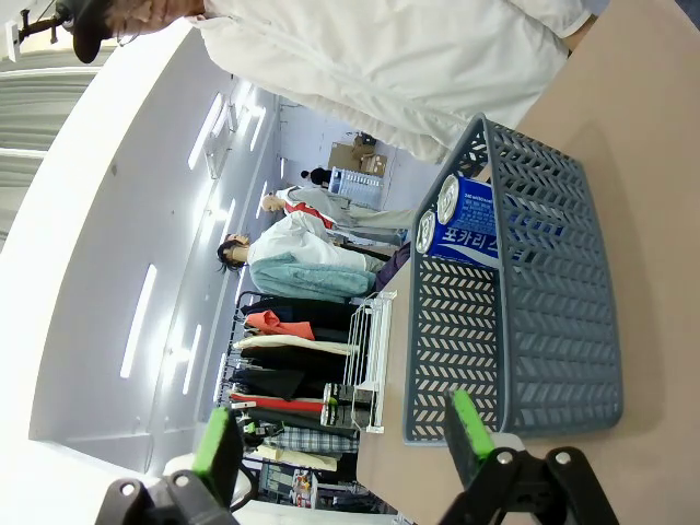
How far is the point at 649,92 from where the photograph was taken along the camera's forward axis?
0.287 metres

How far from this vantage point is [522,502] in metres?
0.088

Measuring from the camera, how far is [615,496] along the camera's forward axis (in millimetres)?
252

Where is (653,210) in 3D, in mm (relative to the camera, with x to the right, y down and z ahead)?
(285, -59, 287)

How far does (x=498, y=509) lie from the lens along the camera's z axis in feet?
0.266

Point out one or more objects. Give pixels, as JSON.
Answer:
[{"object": "blue cans", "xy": [476, 219]}]

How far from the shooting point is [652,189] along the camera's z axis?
28.9 centimetres

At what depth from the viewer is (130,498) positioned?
0.078 m

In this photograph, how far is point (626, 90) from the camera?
0.325m

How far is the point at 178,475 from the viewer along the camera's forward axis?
0.088 metres

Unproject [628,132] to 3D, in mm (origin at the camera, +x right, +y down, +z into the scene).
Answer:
(298, -149, 325)
